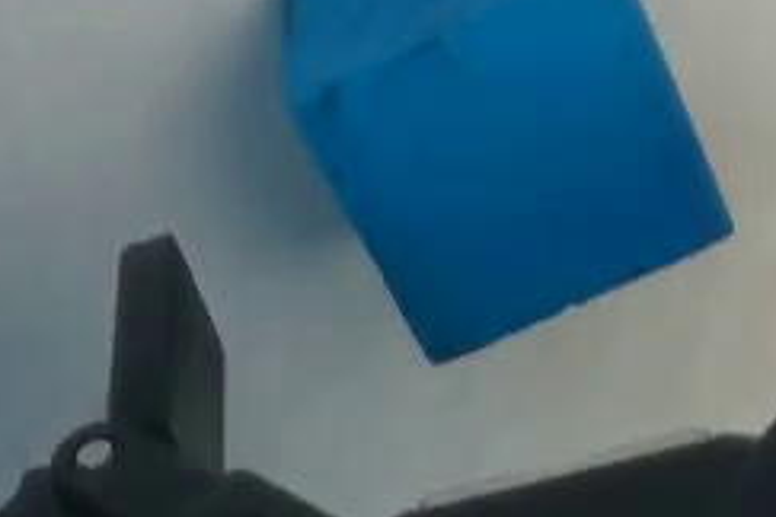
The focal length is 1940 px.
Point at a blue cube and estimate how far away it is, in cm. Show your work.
Location: (483, 97)
Opposite edges: (330, 181), (650, 29)
Apparent span = sqrt((650 - 330)**2 + (181 - 29)**2) = 354 px
Real span ~ 4.8 cm
Distance = focal length * real span / apparent span = 1940 * 4.8 / 354 = 26.3 cm
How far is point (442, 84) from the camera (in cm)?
26.2
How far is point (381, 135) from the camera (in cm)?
26.6
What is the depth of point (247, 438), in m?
0.36
